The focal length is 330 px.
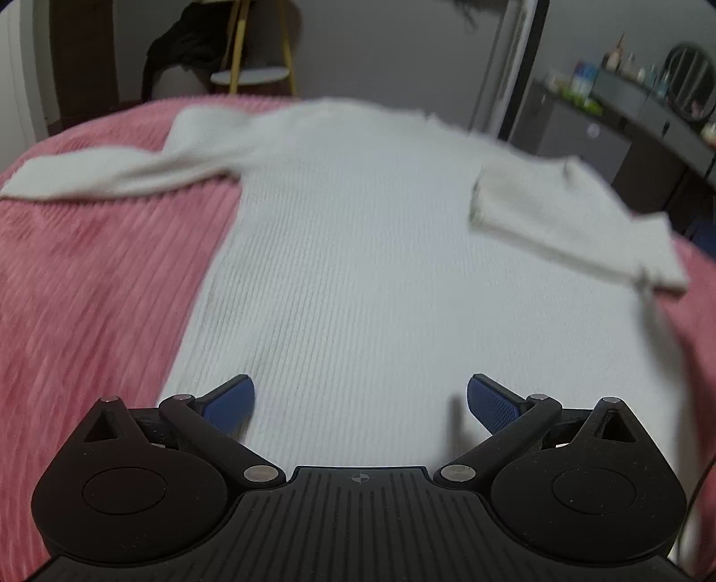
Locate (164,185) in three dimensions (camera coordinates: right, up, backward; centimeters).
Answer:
(-17.2, 9.9, -24.8)

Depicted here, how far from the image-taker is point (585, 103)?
90.6 centimetres

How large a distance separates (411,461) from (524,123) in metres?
1.458

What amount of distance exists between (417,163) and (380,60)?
137.2 centimetres

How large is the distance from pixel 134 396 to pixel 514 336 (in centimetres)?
23.0

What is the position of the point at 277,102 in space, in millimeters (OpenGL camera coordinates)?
(-111, 267, -394)

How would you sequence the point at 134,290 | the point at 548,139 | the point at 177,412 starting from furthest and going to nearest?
the point at 548,139
the point at 134,290
the point at 177,412

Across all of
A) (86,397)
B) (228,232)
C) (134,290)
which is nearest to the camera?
(86,397)

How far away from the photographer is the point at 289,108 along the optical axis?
38.4 cm

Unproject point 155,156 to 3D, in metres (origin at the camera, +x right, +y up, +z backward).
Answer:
(-0.203, 0.142, -0.269)

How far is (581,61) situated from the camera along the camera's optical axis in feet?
3.023

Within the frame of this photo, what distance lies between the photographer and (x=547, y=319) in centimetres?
21.6

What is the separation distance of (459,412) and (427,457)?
3.1 cm

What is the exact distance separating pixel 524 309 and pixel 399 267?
0.313 ft

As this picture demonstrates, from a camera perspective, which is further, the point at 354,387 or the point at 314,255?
the point at 314,255

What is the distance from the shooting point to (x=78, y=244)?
19.8cm

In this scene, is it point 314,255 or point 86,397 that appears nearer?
point 86,397

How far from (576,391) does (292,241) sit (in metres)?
0.216

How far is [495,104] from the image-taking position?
111.9cm

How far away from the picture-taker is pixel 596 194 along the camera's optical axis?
33.6 cm

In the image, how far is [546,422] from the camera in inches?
3.06

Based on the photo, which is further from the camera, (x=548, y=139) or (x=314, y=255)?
(x=548, y=139)

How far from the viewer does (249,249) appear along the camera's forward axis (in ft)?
0.676
